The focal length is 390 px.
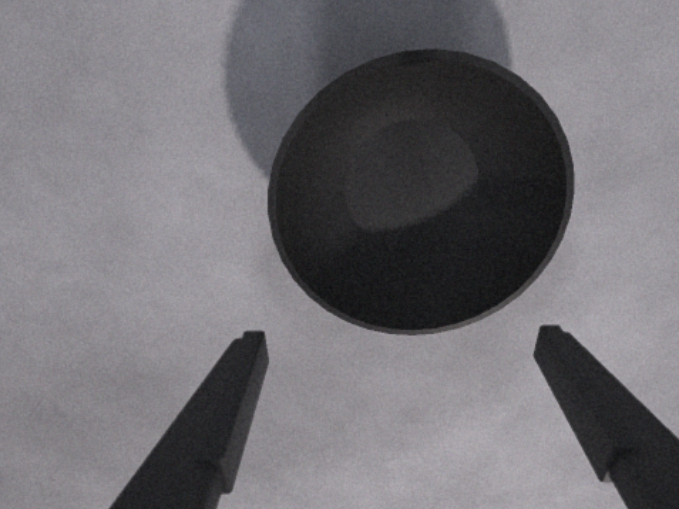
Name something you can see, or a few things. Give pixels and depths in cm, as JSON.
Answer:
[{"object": "bowl", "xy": [420, 192], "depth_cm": 17.6}]

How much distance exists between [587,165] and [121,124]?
0.212 meters

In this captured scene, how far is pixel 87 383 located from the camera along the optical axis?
24.9 centimetres

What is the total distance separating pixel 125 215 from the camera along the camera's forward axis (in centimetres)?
19.4

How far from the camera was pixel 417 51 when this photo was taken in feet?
0.392

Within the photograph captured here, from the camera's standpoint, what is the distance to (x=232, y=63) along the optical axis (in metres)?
0.157

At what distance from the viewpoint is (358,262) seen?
0.611 feet

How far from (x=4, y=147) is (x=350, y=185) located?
0.152 m

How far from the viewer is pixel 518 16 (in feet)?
0.464

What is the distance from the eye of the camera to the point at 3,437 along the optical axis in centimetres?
27.4

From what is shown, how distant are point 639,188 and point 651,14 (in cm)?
7.7

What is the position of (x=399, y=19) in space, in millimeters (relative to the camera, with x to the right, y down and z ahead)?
(24, -95, 145)

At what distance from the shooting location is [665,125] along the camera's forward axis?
0.159 meters

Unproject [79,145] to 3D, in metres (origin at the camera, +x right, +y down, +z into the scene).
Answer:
(-0.114, -0.049, 0.178)
